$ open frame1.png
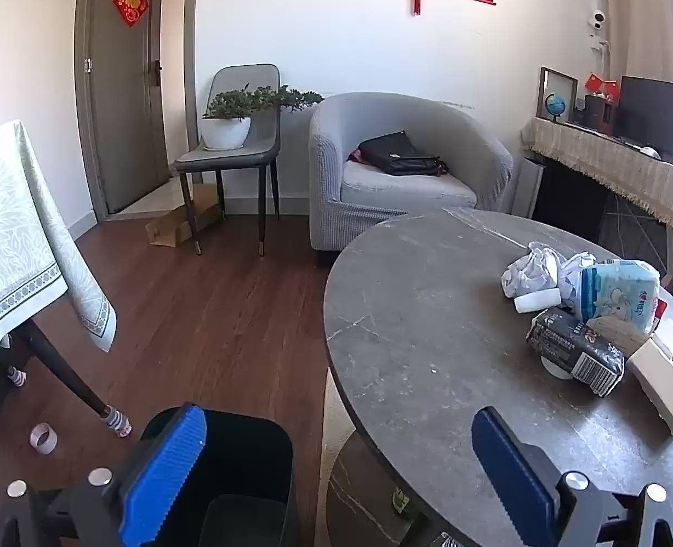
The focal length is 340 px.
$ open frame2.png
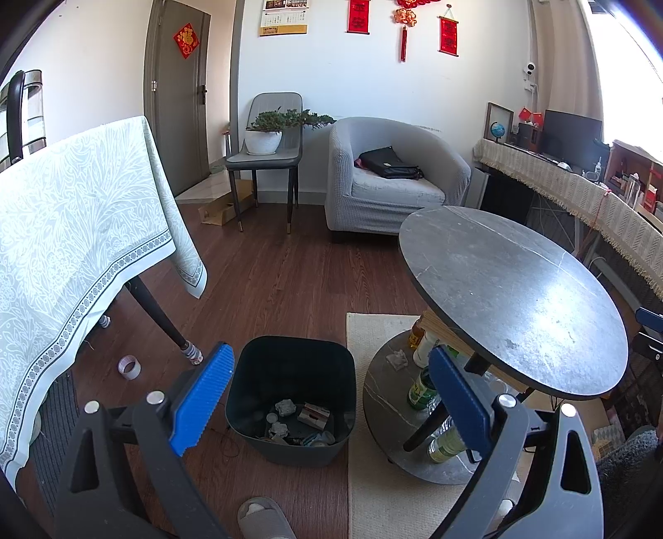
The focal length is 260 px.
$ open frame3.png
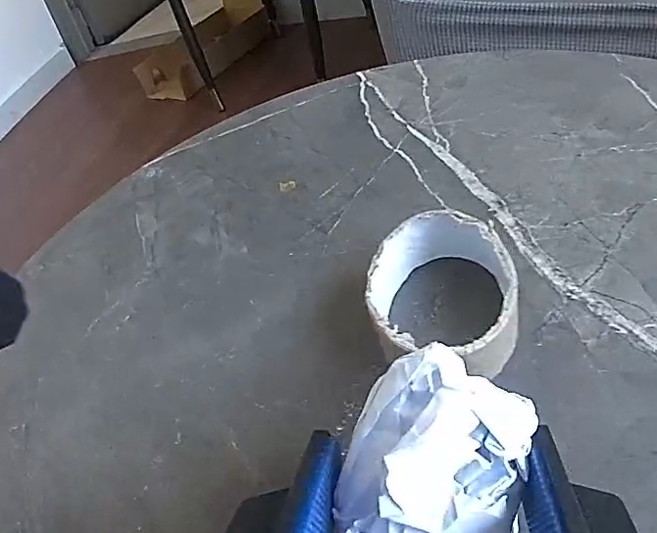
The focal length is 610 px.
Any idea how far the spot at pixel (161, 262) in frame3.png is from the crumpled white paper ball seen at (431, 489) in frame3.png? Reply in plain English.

A straight line from the spot at pixel (161, 262) in frame3.png to the crumpled white paper ball seen at (431, 489) in frame3.png would be 17 cm long.

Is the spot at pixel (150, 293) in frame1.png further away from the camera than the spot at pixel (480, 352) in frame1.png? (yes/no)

yes

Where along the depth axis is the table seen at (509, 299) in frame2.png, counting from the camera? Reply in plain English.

The estimated depth of the table seen at (509, 299) in frame2.png from the camera is 26 cm.

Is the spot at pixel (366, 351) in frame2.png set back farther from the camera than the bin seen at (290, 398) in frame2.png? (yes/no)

yes

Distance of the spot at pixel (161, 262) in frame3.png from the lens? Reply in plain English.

Relative to the camera, the spot at pixel (161, 262) in frame3.png sits at a depth of 24 cm.

